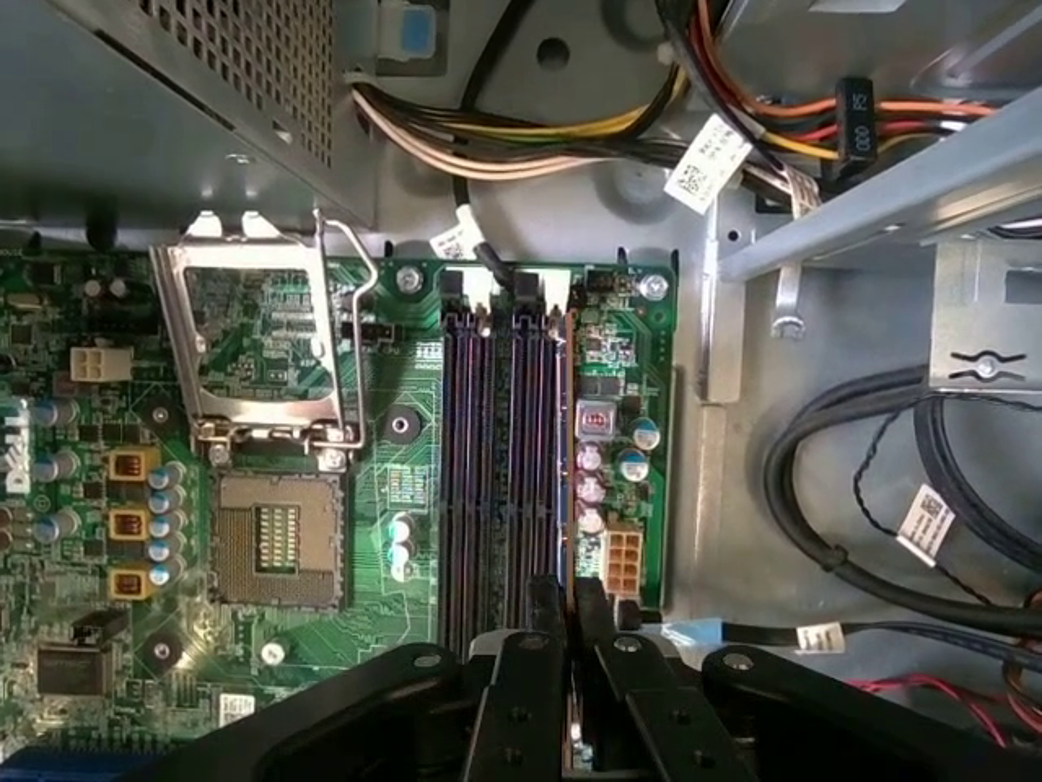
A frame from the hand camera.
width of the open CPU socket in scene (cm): 4.0
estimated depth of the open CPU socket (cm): 19.8
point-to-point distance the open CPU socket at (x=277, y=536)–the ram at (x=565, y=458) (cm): 9.2
